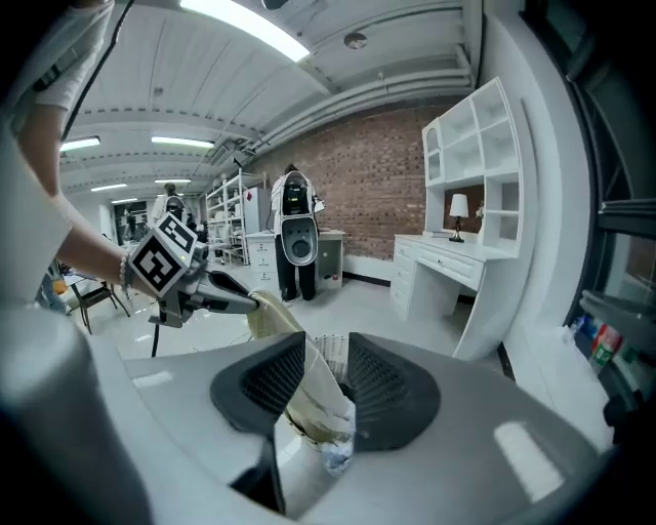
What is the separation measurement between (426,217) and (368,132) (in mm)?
1379

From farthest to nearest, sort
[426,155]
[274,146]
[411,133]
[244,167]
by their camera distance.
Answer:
[244,167] → [274,146] → [411,133] → [426,155]

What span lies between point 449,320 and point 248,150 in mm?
4272

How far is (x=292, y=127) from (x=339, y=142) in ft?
2.881

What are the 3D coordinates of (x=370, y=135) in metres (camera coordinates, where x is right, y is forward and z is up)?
(0.614, 1.727, 1.591)

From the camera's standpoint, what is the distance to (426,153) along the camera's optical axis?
3.998ft

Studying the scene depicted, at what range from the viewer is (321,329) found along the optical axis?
1.221 m

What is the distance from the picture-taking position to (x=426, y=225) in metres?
1.429

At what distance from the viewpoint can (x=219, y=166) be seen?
3552mm

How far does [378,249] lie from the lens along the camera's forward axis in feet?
6.702

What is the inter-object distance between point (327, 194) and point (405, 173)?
116.2 centimetres

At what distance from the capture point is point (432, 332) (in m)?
1.059

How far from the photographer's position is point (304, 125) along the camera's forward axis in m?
2.054

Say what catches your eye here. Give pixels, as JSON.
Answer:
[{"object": "cream cloth", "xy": [308, 395]}]

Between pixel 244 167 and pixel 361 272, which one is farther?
pixel 244 167

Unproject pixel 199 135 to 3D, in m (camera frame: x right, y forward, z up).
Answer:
(-2.579, 2.193, 2.468)

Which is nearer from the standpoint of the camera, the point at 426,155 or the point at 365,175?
the point at 426,155

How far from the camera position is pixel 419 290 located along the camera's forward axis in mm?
1165
